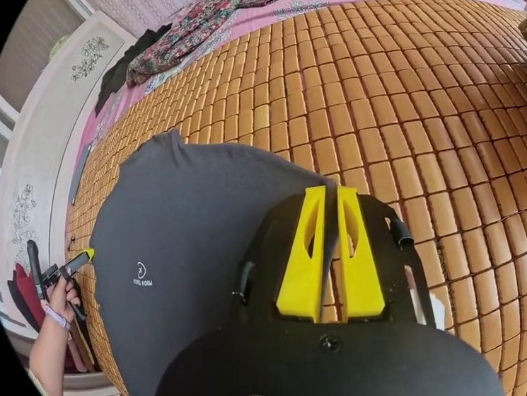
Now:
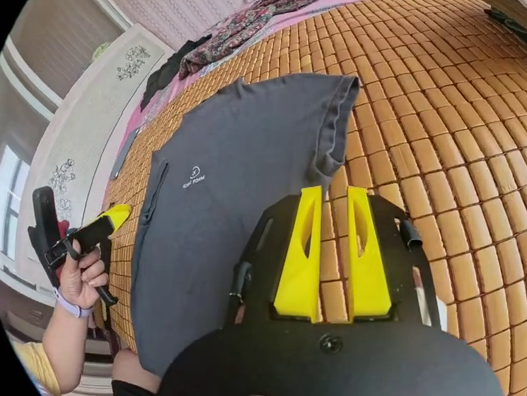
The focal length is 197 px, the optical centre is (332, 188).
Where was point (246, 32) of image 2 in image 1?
[198, 35]
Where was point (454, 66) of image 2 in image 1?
[490, 178]
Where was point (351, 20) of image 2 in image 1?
[337, 37]
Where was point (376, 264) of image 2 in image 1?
moved
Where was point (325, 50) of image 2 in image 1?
[294, 101]
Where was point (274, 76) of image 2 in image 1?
[219, 138]
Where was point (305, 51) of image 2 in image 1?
[263, 94]
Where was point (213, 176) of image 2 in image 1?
[163, 294]
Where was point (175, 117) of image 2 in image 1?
[117, 155]
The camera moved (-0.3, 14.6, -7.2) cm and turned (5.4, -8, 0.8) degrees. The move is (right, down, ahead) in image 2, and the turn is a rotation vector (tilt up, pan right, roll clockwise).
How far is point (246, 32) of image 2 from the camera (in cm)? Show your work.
In image 1: (198, 35)
Lens distortion: too large to triangulate
Estimated depth ≈ 42.3 cm
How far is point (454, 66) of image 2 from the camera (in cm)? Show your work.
In image 1: (490, 178)
Lens distortion: too large to triangulate
Estimated depth ≈ 18.2 cm
